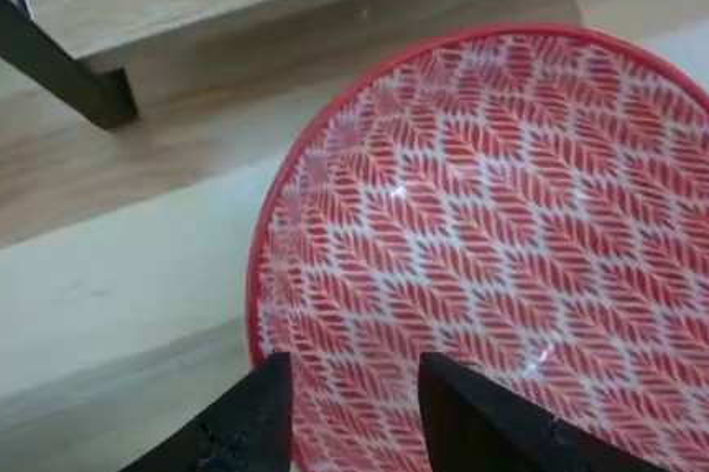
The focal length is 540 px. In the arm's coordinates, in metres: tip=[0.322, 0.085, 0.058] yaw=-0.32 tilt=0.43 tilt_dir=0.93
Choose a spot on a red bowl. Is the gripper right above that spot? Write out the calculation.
Red bowl: pixel (548, 245)
Going straight down, the gripper lands at: (332, 367)
Offset right in the image ≈ 0.057 m
Offset up in the image ≈ 0.031 m
Image right, in the arm's axes = (cos(yaw), sin(yaw)) = (cos(-0.32), sin(-0.32)) = (0.949, -0.315)
Image up, in the arm's axes = (-sin(yaw), cos(yaw)) = (0.315, 0.949)
Move = offset right × image right + offset up × image up = 0.057 × (0.949, -0.315) + 0.031 × (0.315, 0.949) = (0.064, 0.011) m
Goal = tip + move = (0.322, 0.085) + (0.064, 0.011) = (0.386, 0.096) m
Distance to move = √(0.064² + 0.011²) = 0.065 m
Lined up (within 0.02 m)? 0.065 ≥ 0.02, so no
